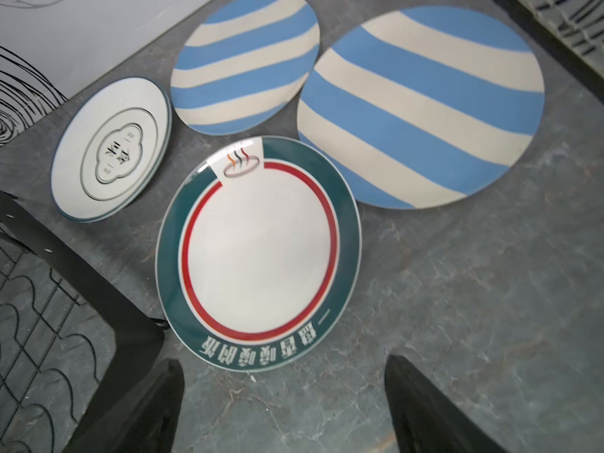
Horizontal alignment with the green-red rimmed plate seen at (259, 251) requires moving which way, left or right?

left

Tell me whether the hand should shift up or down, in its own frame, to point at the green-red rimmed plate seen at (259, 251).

down

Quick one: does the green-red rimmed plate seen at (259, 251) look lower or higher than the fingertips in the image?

higher

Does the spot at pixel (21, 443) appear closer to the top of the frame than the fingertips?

no

